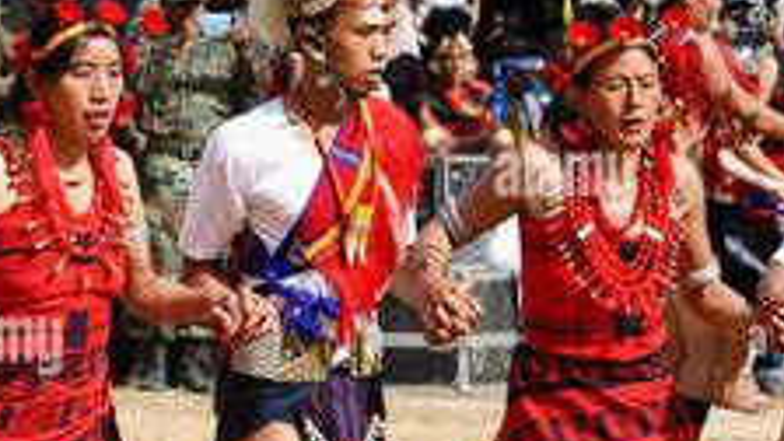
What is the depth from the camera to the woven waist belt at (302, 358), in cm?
1211.3
